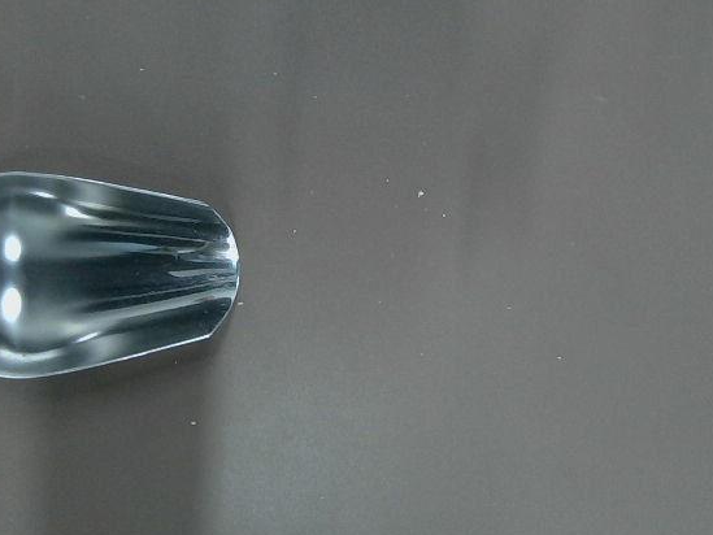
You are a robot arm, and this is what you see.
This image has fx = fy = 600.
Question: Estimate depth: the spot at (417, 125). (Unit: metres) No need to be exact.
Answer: 0.32

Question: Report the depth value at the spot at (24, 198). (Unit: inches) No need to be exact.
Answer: 11

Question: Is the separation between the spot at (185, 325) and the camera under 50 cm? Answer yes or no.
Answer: yes

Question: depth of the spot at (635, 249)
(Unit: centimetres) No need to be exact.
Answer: 34

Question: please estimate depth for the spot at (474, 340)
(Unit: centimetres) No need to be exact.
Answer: 33

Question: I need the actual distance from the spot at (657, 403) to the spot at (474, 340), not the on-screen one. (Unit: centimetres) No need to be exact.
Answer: 11

